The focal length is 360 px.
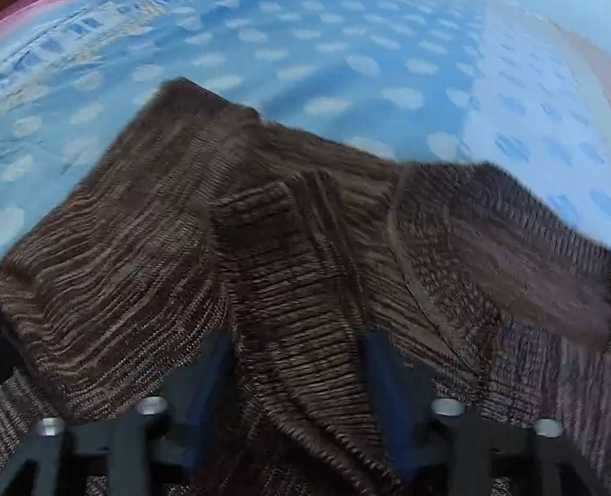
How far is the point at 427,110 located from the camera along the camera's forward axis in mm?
223

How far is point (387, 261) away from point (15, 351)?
153 millimetres

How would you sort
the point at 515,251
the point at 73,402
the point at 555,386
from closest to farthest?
the point at 73,402
the point at 555,386
the point at 515,251

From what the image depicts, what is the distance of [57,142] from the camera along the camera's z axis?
200mm

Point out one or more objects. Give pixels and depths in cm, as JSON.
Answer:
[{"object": "brown marled knit sweater", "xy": [293, 265], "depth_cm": 12.1}]

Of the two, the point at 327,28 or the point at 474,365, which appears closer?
the point at 474,365

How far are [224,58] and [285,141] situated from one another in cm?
15.1

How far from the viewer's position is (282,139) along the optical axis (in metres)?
0.182

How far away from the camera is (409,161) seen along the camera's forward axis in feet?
0.568

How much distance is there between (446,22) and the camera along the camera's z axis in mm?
385

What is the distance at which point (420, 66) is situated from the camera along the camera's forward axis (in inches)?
10.62

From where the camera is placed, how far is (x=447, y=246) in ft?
0.487

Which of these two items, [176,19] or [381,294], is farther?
[176,19]

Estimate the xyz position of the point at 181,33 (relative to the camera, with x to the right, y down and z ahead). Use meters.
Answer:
(-0.128, -0.225, 0.308)

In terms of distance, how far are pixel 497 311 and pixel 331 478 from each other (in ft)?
0.306

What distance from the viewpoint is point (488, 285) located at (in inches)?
5.45

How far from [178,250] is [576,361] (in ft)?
0.573

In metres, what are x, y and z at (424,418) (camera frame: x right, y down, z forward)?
(0.026, 0.037, 0.068)
